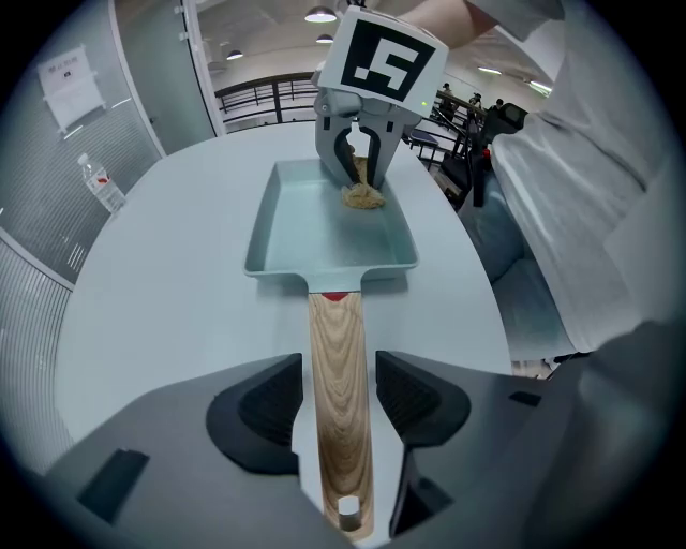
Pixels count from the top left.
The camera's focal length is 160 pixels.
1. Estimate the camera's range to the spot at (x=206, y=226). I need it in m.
About 0.197m
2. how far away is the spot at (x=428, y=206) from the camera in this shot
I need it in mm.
About 242mm
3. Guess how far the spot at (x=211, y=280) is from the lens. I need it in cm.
About 16.2cm
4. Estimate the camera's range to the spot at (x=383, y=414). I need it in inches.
About 4.5in
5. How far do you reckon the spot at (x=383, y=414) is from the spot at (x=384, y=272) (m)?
About 0.131m
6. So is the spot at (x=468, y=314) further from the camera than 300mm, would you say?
Nope
